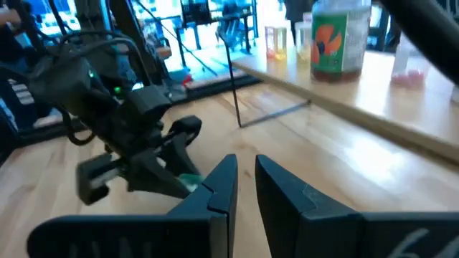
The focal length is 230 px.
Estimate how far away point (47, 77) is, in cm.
24.6
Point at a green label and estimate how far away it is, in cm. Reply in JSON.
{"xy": [328, 24], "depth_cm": 26.1}
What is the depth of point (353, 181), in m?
0.337
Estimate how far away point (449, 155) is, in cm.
16.7
